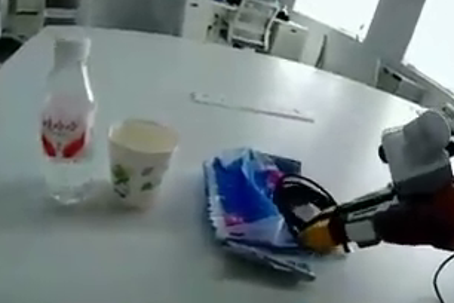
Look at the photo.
> Of the statements the blue packets seen at (x=245, y=202) is nearer or the long flat white strip is nearer, regarding closeness to the lens, which one is an error?
the long flat white strip is nearer
> If the robot grabbed at the view's centre and missed the paper cup, which way should the next attempt move, left or right?
left
> Is there more horizontal room between the paper cup and the left edge of the photo than between it and the right edge?
no
> If a background remover erased everything farther away than the nearer of the paper cup and the long flat white strip, would the paper cup be erased?
no
